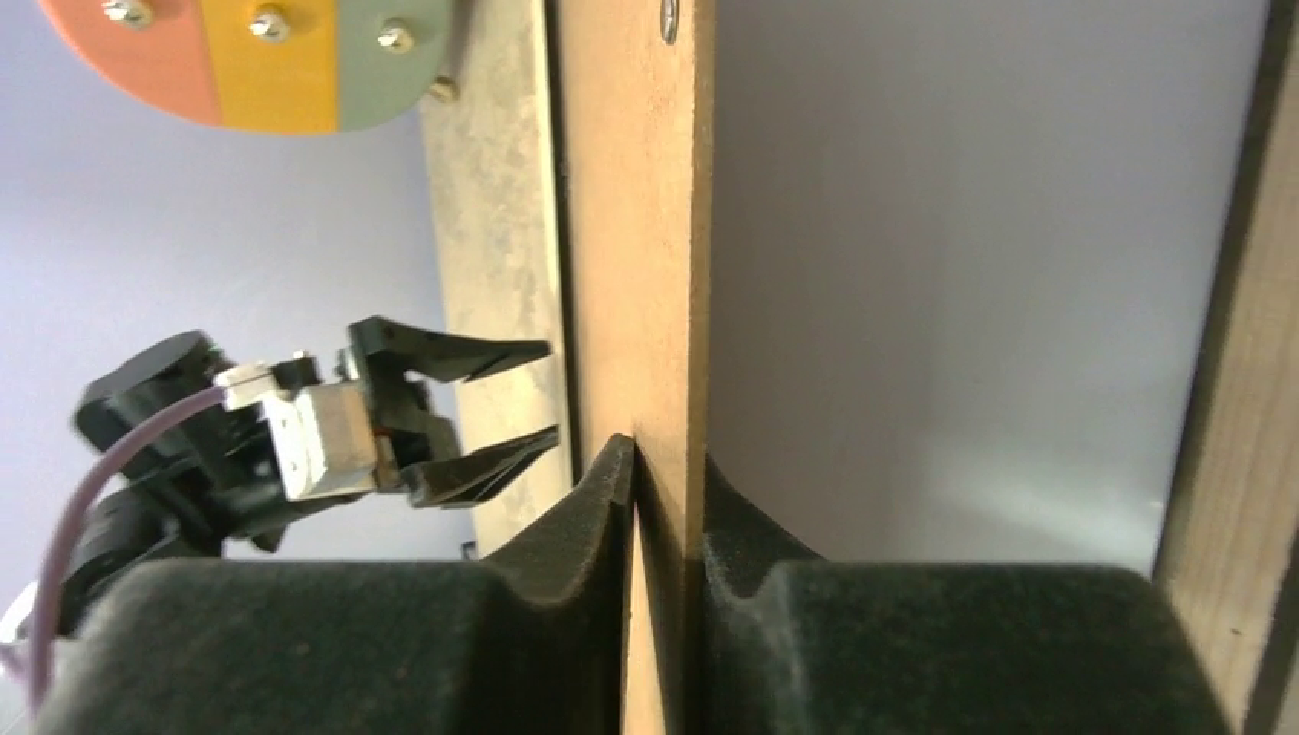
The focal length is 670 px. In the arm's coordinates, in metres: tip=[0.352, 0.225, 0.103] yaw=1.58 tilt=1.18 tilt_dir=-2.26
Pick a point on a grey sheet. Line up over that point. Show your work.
Grey sheet: pixel (950, 305)
Spot straight below the gripper: (927, 393)
Error right in the picture ≈ 0.005 m
Error up in the picture ≈ 0.026 m
Picture right, in the arm's axes = (cos(yaw), sin(yaw)) = (cos(1.58), sin(1.58)) = (-0.009, 1.000)
Picture up, in the arm's axes = (-sin(yaw), cos(yaw)) = (-1.000, -0.009)
Move = error right × picture right + error up × picture up = 0.005 × (-0.009, 1.000) + 0.026 × (-1.000, -0.009) = (-0.026, 0.005) m
Target = tip + move = (0.352, 0.225) + (-0.026, 0.005) = (0.326, 0.230) m
Length of the move = √((-0.026)² + 0.005²) = 0.026 m
Lined up already (within 0.02 m)? 0.026 ≥ 0.02, so no
